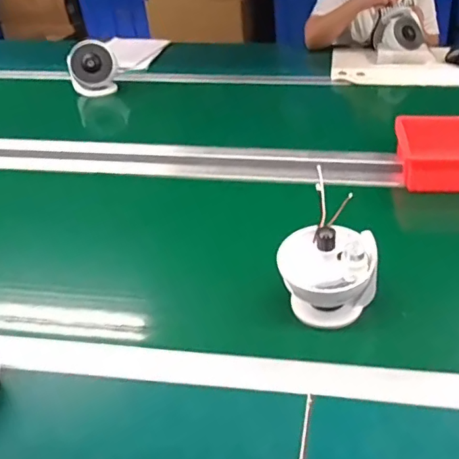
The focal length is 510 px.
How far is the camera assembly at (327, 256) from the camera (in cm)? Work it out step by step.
Opposite edges: (319, 164), (319, 329)
Physical size ≈ 20.7 cm
Apparent size = 329 − 164 = 165 px
Distance from the camera = focal length × physical size / apparent size = 510 × 20.7 / 165 = 64.0 cm
